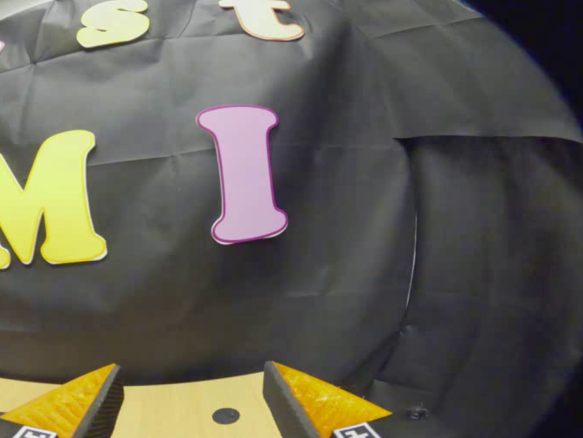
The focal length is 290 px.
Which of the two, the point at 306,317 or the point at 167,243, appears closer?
the point at 167,243

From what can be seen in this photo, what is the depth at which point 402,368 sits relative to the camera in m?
0.775

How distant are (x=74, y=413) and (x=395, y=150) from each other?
2.730ft

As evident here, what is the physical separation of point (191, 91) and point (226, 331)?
25.12 inches

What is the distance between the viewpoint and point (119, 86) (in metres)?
0.483

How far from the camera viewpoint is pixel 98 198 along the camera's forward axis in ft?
1.500

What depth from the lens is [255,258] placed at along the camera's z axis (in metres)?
0.598

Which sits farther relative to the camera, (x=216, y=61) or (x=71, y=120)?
(x=216, y=61)

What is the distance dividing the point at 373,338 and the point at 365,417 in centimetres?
80.6

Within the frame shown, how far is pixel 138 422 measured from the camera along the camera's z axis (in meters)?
0.354

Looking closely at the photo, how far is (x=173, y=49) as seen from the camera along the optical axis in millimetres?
539

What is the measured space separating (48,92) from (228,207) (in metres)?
0.547

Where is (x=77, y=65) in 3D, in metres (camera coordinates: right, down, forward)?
(-0.455, -0.469, 0.435)

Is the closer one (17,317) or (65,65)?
(17,317)

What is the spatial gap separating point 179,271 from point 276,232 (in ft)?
0.756

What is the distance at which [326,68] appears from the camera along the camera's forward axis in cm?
63.6

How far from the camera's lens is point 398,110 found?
71.9 centimetres

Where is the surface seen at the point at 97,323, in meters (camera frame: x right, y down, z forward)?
(-0.410, 0.257, 0.453)

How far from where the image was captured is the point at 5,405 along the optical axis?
0.226m

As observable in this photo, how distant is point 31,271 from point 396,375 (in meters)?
1.144

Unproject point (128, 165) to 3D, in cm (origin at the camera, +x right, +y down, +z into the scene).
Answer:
(-31.7, -13.5, 48.3)
